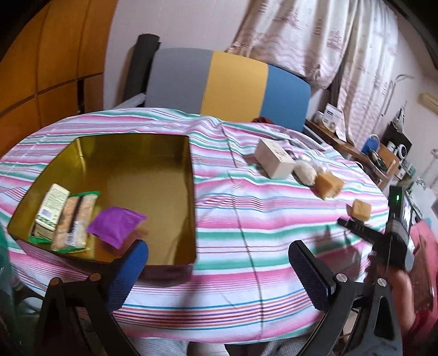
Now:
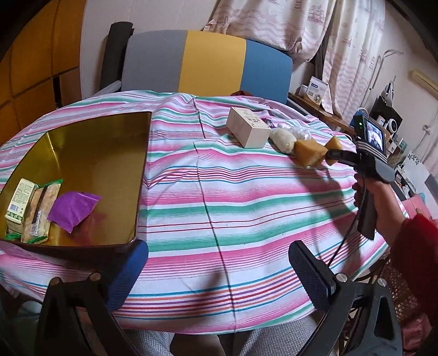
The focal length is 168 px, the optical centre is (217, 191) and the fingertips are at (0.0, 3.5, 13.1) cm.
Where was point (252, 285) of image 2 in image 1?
[279, 300]
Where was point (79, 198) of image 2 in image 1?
[126, 215]
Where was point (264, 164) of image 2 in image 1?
[288, 195]
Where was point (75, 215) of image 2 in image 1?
[122, 231]
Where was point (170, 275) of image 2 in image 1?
[213, 291]
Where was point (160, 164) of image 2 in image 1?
[198, 189]
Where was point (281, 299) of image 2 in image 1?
[301, 313]
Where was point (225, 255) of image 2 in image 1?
[259, 274]
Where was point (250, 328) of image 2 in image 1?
[271, 339]
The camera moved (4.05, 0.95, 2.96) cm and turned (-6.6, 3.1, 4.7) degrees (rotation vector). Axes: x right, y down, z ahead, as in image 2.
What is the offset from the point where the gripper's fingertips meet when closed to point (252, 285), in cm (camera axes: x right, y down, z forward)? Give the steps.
Match in image 1: (279, 300)
Lens distortion: too large to triangulate
Depth ~ 15.5 cm
Right of the camera ~ 3.6 cm
Down from the camera ~ 9.9 cm
From the fingertips = (right, down, depth) - fingertips = (3.6, 9.9, 15.5) - (0.0, 3.5, 13.1) = (3.6, 6.4, 2.4) cm
Is that point where the fingertips would close? no
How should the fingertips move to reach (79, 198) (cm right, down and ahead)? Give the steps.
Match in image 1: (126, 215)
Lens distortion: too large to triangulate
Depth ~ 14.3 cm
Right of the camera ~ -15.6 cm
Down from the camera ~ 0.8 cm
From the fingertips = (right, down, depth) - fingertips = (-15.6, 0.8, 14.3) - (0.0, 3.5, 13.1) = (-15.6, -2.7, 1.2) cm
Is that point where the fingertips would close? no
